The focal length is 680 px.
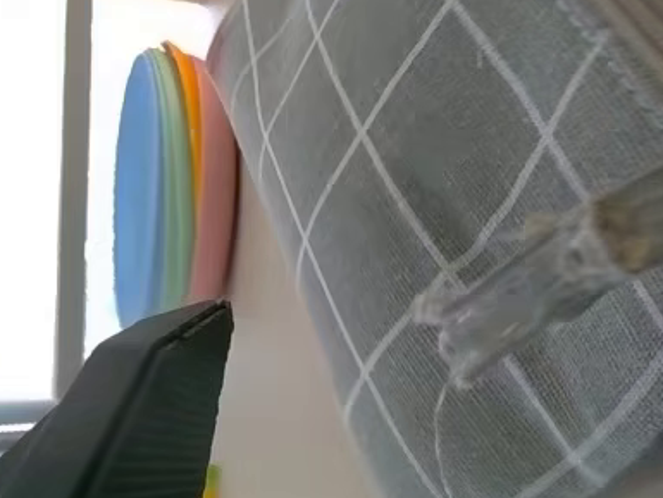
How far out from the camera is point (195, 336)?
8.4cm

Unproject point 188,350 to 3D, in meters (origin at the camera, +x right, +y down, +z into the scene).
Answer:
(-0.017, 0.012, 0.081)

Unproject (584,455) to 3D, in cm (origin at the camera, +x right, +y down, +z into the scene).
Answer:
(3.5, 2.9, 9.1)

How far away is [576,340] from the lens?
88 millimetres

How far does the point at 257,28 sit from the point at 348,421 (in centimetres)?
12.5

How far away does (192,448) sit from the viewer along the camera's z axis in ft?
0.274

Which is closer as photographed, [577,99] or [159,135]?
[577,99]

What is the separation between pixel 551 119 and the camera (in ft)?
0.309

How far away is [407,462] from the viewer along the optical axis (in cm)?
13.4

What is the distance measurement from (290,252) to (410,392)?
2.22 inches

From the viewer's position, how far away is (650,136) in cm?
7.7

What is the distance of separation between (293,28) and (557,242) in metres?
0.132

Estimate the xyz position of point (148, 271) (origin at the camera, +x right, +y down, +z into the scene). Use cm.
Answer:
(-10.6, 1.3, 40.8)

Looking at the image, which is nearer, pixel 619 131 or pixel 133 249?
pixel 619 131

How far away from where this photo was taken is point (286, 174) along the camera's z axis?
175 millimetres

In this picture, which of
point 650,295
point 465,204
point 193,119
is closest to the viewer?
point 650,295

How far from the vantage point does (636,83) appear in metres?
0.080

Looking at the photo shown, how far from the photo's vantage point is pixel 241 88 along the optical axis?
0.215 metres

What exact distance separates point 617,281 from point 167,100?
35.7 cm

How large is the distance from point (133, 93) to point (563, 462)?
428mm

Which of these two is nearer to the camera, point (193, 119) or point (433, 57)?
point (433, 57)

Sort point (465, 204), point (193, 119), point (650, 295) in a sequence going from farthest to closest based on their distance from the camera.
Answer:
point (193, 119), point (465, 204), point (650, 295)

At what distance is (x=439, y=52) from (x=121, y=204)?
0.420 meters
